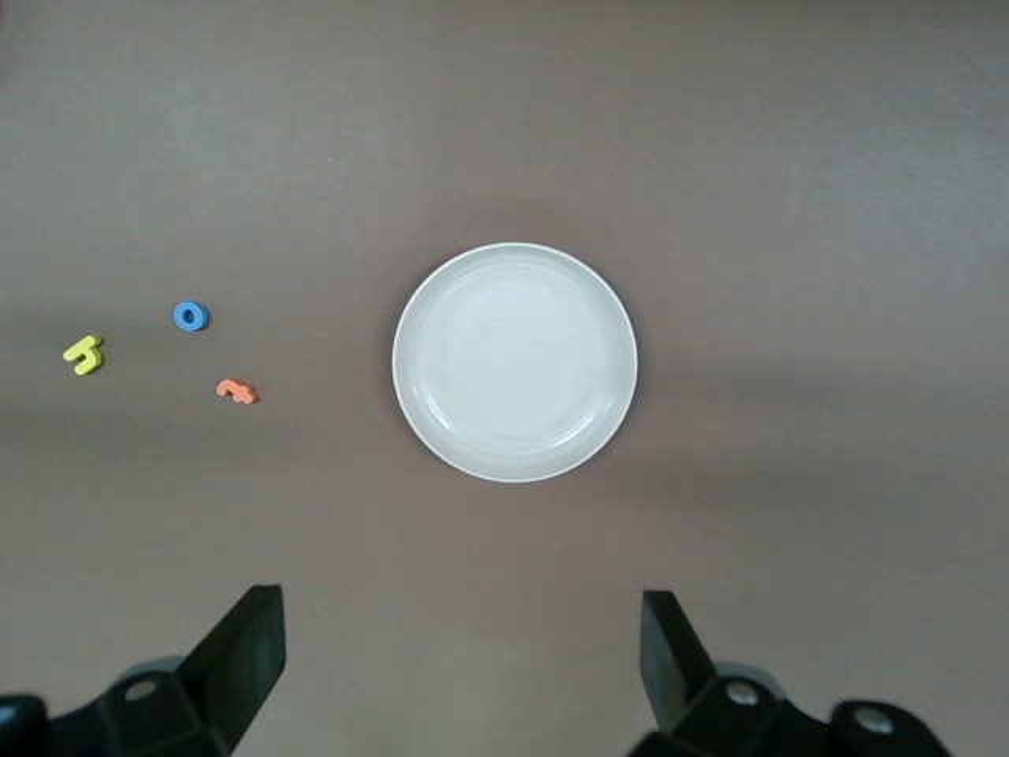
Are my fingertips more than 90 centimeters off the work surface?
nope
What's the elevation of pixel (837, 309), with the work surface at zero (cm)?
~0.0 centimeters
